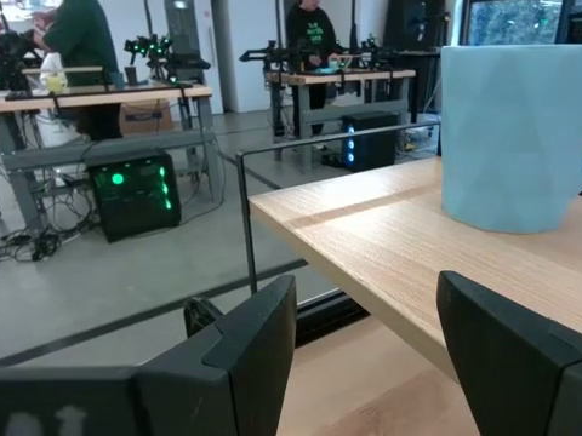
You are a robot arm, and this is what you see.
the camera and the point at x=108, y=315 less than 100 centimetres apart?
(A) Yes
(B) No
B
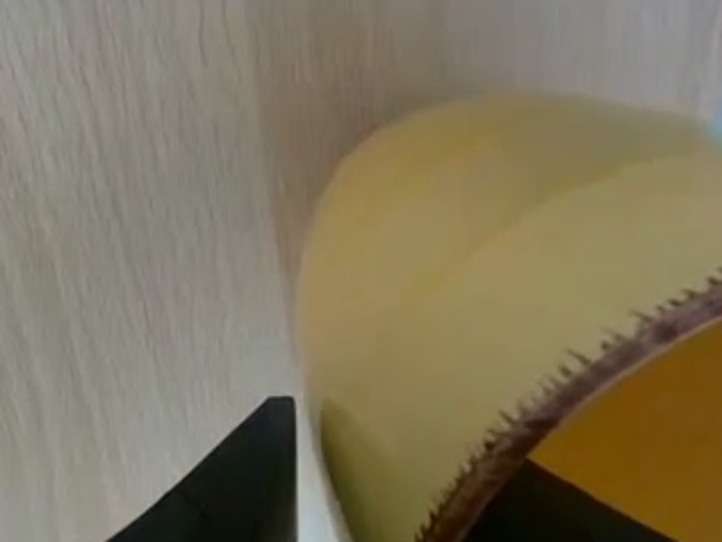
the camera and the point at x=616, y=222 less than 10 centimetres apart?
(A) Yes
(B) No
A
